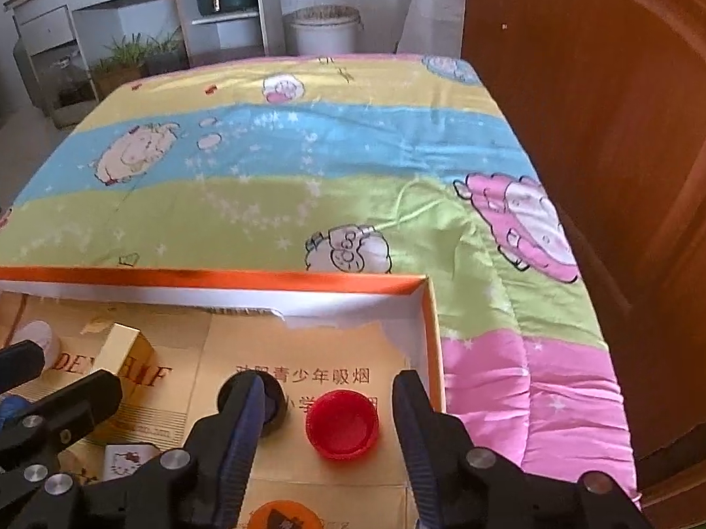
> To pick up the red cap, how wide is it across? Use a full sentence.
A grasp on the red cap requires a jaw opening of about 3 centimeters.
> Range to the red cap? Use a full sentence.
The red cap has a depth from the camera of 16 centimeters.
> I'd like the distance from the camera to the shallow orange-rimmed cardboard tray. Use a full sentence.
From where the picture was taken, the shallow orange-rimmed cardboard tray is about 20 centimeters away.
